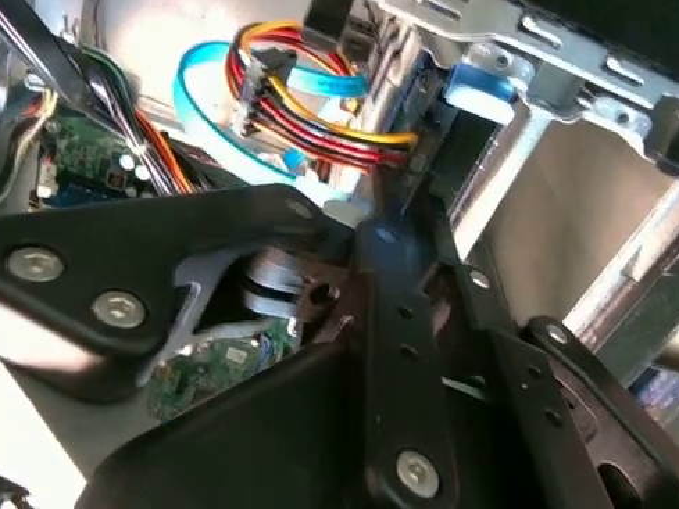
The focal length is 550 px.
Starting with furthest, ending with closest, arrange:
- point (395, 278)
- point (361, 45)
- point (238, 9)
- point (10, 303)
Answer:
point (238, 9)
point (361, 45)
point (395, 278)
point (10, 303)

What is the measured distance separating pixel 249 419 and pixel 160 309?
0.020 m

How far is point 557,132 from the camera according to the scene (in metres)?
0.261

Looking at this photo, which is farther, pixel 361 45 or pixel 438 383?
pixel 361 45

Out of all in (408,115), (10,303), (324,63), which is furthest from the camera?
(324,63)

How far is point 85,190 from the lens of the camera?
313 mm

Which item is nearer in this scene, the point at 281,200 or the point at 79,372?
the point at 79,372

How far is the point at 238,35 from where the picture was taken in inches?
6.11

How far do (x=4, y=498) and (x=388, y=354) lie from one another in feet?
1.251

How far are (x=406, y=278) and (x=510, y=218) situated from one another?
19.9 centimetres

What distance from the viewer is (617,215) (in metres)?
0.192

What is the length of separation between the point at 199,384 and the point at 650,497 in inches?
14.14

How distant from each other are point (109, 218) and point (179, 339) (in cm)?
2.4

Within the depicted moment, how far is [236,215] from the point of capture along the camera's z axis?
0.331ft

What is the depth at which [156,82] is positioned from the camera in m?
0.302

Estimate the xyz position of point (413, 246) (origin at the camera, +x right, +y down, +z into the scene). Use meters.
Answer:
(0.016, -0.002, 0.117)

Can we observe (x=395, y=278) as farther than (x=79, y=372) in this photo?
Yes

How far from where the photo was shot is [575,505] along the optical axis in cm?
6.9

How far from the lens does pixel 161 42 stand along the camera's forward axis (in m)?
0.290

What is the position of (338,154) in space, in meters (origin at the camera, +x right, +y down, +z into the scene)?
(0.000, -0.027, 0.148)

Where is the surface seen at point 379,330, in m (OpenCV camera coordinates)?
(0.006, 0.012, 0.086)

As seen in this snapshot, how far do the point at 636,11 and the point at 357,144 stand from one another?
0.071m

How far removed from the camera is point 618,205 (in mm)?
193
